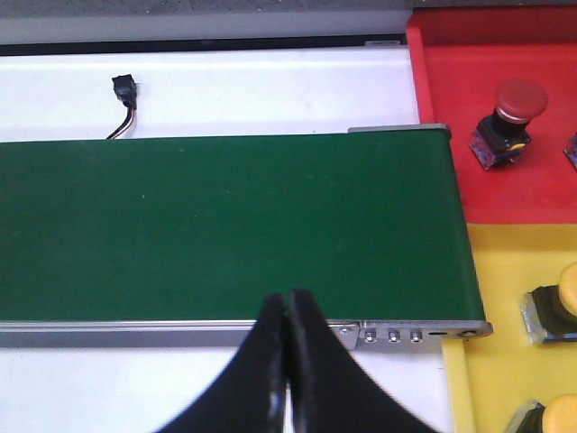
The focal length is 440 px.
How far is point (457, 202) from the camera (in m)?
0.32
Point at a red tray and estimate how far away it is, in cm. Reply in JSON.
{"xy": [467, 50], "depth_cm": 47.4}
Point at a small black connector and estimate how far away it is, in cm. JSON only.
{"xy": [124, 86], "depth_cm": 46.6}
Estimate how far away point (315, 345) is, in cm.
8.5
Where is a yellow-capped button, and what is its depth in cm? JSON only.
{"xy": [568, 283], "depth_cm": 27.4}
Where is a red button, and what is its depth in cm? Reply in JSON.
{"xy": [521, 98], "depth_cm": 34.3}
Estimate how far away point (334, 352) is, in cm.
8.3
